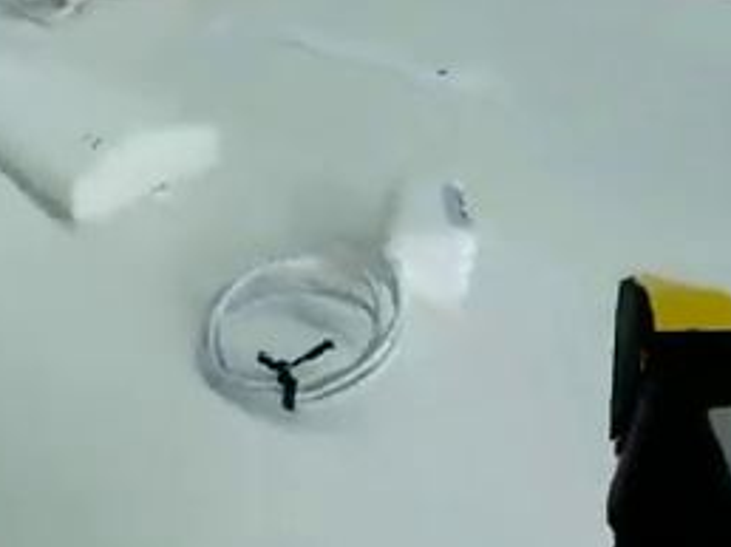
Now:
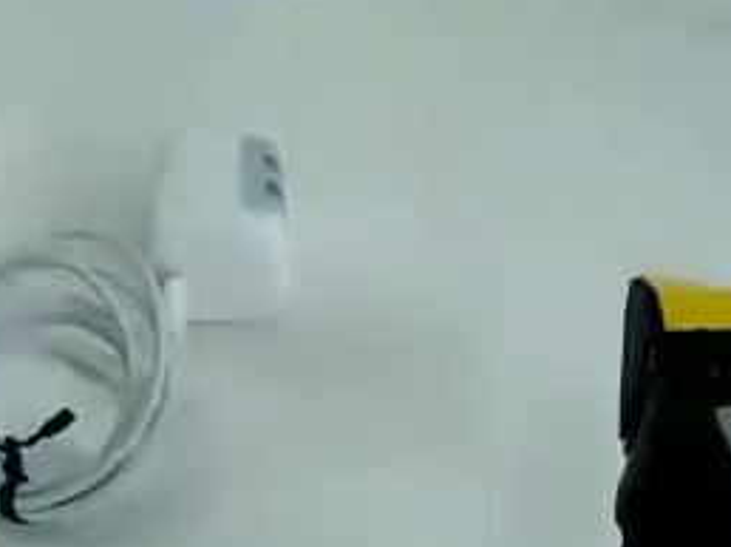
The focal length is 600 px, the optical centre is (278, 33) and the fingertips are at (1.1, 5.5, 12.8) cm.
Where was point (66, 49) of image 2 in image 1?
[274, 112]
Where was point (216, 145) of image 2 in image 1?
[427, 187]
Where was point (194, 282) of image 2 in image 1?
[415, 272]
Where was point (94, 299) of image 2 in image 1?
[351, 276]
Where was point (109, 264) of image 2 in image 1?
[359, 257]
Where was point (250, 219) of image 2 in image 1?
[456, 233]
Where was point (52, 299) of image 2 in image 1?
[316, 275]
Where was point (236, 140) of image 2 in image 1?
[439, 185]
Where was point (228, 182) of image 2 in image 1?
[437, 211]
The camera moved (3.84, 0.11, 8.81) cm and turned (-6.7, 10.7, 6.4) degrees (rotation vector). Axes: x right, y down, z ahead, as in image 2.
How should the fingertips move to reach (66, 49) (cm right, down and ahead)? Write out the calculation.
In image 1: (274, 112)
Lens distortion: too large to triangulate
Depth ≈ 30.0 cm
Right of the camera ≈ -11.1 cm
Down from the camera ≈ 0.8 cm
Offset = (right, down, depth) − fingertips = (-11.1, 0.8, 30.0) − (1.1, 5.5, 12.8) = (-12.2, -4.7, 17.2) cm
Between the fingers? no
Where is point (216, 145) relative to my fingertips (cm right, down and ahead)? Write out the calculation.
In image 1: (427, 187)
Lens distortion: too large to triangulate
Depth ≈ 15.9 cm
Right of the camera = (x − centre x) × depth ÷ focal length = (216 − 278) × 15.9 ÷ 600 = -1.6 cm
Down from the camera = (y − centre y) × depth ÷ focal length = (145 − 33) × 15.9 ÷ 600 = 3.0 cm
Offset = (right, down, depth) − fingertips = (-1.6, 3.0, 15.9) − (1.1, 5.5, 12.8) = (-2.7, -2.5, 3.1) cm
Between the fingers? no
